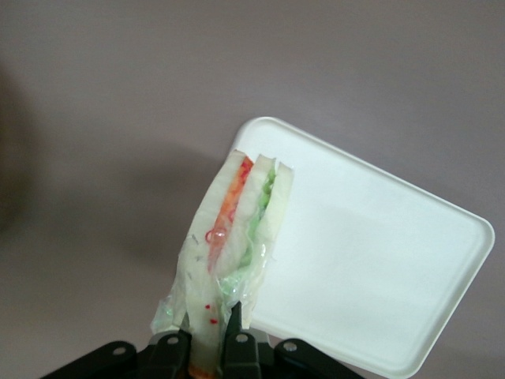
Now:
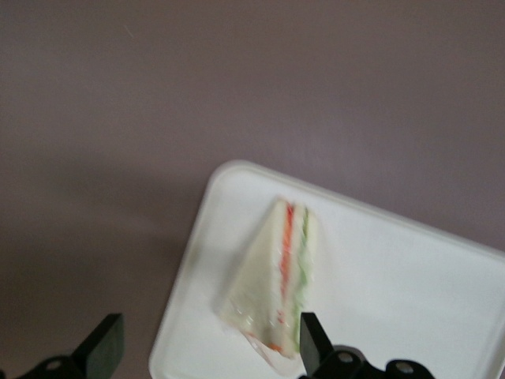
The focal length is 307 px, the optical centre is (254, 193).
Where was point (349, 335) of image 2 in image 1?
[343, 272]
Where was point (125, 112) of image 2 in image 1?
[178, 70]
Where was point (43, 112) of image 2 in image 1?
[109, 62]
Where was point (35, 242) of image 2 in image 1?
[94, 173]
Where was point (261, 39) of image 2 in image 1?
[299, 17]
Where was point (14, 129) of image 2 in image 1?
[83, 75]
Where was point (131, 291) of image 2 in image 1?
[171, 221]
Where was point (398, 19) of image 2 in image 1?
[416, 12]
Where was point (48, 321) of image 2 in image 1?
[101, 239]
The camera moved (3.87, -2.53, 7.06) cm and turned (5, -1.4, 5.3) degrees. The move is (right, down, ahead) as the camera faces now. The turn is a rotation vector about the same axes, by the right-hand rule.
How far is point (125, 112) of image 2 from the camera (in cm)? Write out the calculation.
In image 1: (178, 70)
Lens distortion: small
Corrected for the turn = (178, 70) rotated by (-5, 1.4, -5.3) degrees = (179, 108)
Disparity in x = 179 - 125 = 54 px
Pixels from centre = 179 - 254 = -75 px
Depth = (focal length * move right - pixels from centre * move ahead) / disparity = (307 * 3.87 - (-75) * 7.06) / 54 = (1188.09 - (-529.5)) / 54 = 1717.59 / 54 = 31.8 cm
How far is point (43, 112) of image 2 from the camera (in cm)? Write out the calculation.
In image 1: (109, 62)
Lens distortion: small
Corrected for the turn = (109, 62) rotated by (-5, 1.4, -5.3) degrees = (113, 107)
Disparity in x = 113 - 43 = 70 px
Pixels from centre = 113 - 254 = -141 px
Depth = (focal length * move right - pixels from centre * move ahead) / disparity = (307 * 3.87 - (-141) * 7.06) / 70 = (1188.09 - (-995.46)) / 70 = 2183.55 / 70 = 31.2 cm
